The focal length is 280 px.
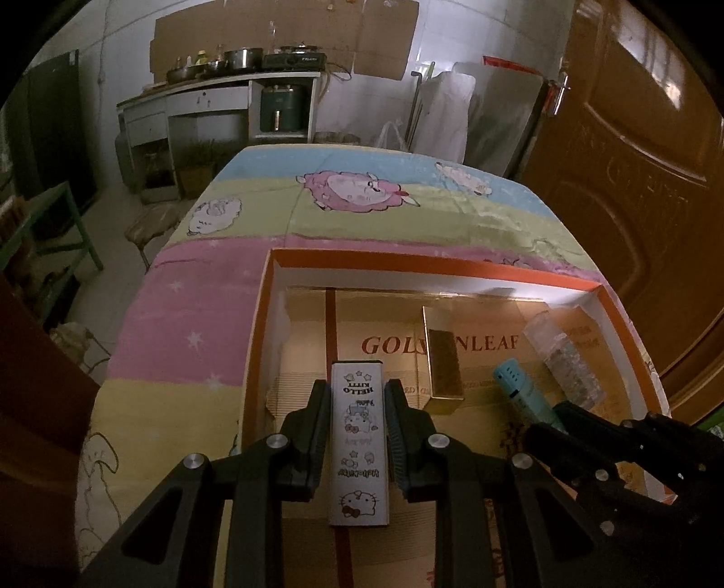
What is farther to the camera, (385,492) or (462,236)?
(462,236)

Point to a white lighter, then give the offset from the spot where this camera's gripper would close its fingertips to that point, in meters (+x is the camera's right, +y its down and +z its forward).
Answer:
(358, 447), offset (0.000, 0.020, -0.023)

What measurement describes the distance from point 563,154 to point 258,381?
1001 mm

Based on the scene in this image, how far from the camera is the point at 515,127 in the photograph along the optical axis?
2.788 ft

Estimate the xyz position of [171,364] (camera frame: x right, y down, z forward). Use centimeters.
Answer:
(-10.7, 2.7, 13.1)

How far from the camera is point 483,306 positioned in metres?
0.190

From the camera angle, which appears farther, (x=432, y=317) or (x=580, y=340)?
(x=580, y=340)

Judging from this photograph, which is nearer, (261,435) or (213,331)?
(261,435)

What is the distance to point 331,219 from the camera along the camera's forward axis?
0.241 metres

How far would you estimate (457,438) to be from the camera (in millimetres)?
127

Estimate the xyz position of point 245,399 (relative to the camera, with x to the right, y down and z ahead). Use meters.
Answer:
(-0.044, 0.033, 0.099)

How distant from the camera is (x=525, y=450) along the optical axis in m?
0.112

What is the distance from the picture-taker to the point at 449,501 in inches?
2.16

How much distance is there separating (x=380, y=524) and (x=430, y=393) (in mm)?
64

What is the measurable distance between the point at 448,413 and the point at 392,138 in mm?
1177

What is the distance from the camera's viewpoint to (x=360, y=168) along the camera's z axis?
12.93 inches

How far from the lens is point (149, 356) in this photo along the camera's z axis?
13.0 centimetres

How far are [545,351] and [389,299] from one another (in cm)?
11.8

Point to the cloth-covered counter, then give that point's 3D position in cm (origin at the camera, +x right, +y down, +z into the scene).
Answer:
[217,326], at (-8.5, 0.6, 15.3)
